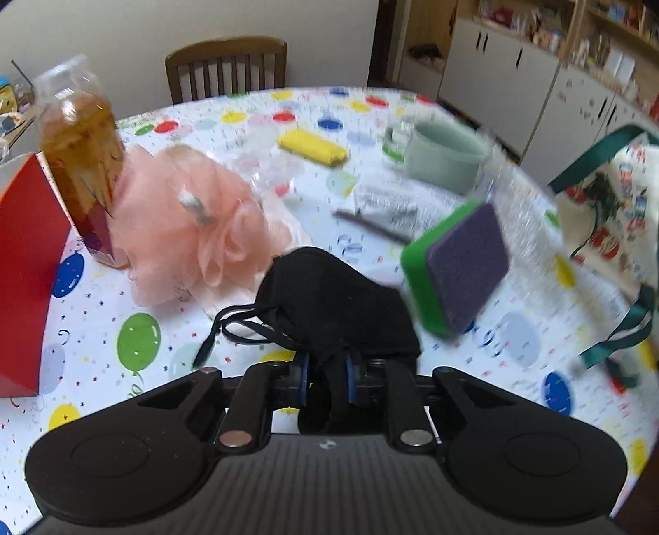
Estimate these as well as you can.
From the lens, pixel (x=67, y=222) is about 26 centimeters away.
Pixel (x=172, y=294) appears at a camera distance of 20 centimeters.
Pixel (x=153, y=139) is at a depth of 38 centimeters.
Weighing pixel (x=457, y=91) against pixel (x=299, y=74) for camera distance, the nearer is pixel (x=299, y=74).
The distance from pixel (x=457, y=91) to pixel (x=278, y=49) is 181 centimeters.
